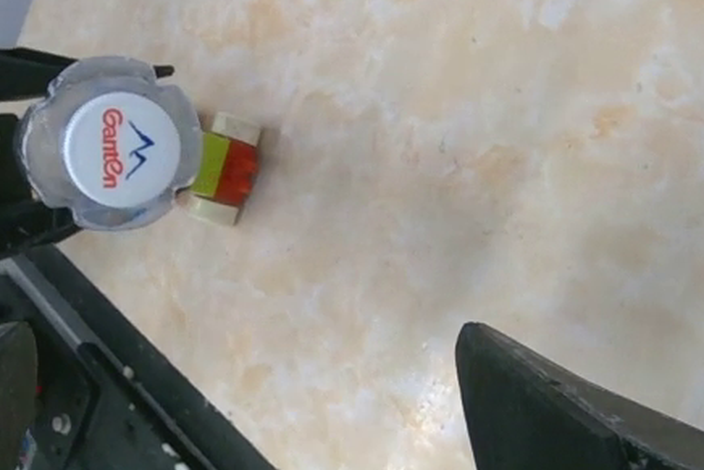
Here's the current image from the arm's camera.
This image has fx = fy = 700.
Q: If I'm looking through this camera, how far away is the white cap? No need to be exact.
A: Around 0.19 metres.
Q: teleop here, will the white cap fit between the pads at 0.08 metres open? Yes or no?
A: Yes.
